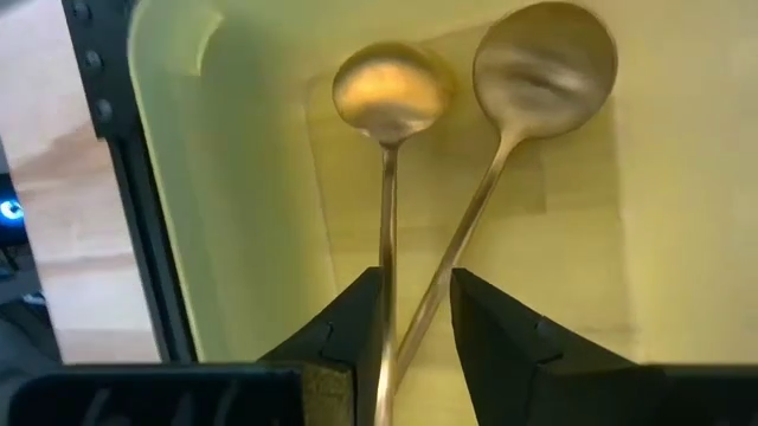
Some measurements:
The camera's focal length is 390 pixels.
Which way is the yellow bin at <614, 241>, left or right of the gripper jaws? Right.
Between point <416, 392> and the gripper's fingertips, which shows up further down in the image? Point <416, 392>.
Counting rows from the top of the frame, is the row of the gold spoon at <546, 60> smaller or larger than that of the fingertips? Smaller.
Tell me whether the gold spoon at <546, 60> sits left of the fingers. No.
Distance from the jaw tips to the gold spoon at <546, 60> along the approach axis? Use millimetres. 12 millimetres.
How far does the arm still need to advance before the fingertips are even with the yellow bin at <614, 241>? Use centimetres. 1.6 centimetres.
